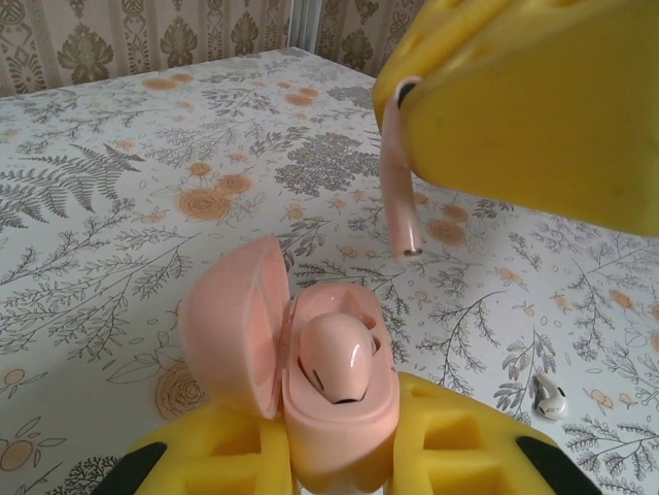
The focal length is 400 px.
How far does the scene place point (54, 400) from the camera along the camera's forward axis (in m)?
0.197

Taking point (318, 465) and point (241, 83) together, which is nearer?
point (318, 465)

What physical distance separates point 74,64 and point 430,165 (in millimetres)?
554

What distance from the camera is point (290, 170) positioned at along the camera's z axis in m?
0.411

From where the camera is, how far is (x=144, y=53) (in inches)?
21.19

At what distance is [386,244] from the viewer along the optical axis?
34.6 cm

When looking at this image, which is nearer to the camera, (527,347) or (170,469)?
(170,469)

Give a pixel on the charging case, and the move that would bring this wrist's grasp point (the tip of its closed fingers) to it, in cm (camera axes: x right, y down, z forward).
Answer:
[335,413], offset (-0.1, -0.9, -3.1)

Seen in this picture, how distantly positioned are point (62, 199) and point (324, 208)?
213mm

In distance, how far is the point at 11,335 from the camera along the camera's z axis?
219 millimetres

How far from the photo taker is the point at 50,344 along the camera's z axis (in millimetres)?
219

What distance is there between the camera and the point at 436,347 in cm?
27.1

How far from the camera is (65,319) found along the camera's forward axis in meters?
0.233

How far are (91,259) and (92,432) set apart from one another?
0.408ft

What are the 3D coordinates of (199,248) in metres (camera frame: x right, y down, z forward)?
(-0.100, 0.000, 0.300)

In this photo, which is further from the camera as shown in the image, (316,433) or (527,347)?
(527,347)

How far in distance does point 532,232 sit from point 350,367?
40.3 cm

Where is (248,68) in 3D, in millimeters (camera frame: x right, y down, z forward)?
(-132, -280, 625)
